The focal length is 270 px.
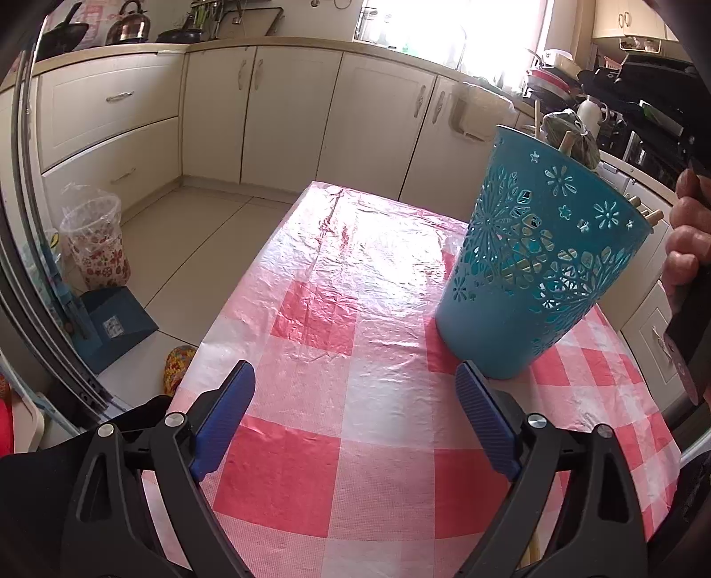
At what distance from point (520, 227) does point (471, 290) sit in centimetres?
5.7

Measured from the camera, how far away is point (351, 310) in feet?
0.670

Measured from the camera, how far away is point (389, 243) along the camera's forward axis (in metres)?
0.291

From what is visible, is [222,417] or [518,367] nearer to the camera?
[222,417]

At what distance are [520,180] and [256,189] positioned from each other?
1.269 meters

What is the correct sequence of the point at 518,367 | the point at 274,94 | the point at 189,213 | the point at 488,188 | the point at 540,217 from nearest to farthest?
1. the point at 540,217
2. the point at 488,188
3. the point at 518,367
4. the point at 274,94
5. the point at 189,213

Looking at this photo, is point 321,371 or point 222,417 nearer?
point 222,417

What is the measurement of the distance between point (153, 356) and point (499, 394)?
724 millimetres

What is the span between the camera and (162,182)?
40.15 inches

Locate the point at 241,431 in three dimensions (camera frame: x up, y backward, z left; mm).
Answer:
(-72, -117, 57)

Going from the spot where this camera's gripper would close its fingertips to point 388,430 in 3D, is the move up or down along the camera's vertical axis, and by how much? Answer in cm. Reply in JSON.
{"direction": "down", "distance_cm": 4.5}

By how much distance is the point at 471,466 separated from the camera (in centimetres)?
12.7

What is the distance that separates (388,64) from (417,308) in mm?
1022

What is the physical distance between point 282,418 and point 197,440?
72 millimetres

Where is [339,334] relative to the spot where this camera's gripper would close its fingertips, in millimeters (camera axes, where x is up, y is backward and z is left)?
(4, -54, 9)

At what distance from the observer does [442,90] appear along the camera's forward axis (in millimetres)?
804

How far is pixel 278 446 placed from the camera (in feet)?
0.385

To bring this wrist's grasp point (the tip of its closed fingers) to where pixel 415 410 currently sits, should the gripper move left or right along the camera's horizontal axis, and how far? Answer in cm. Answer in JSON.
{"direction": "right", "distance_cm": 3.8}

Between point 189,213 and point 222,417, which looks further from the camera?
point 189,213

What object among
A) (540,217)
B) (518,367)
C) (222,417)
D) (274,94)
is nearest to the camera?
(222,417)

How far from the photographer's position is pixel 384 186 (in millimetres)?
1110

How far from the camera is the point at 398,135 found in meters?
0.956

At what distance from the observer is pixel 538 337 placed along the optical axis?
0.148 meters

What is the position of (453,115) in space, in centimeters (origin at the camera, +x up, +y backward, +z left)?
(66.5, -84.6, -38.3)

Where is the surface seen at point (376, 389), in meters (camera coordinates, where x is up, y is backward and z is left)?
(-0.061, -0.159, -0.014)

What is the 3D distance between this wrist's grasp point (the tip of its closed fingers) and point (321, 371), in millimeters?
38

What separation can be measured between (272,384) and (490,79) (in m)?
1.834
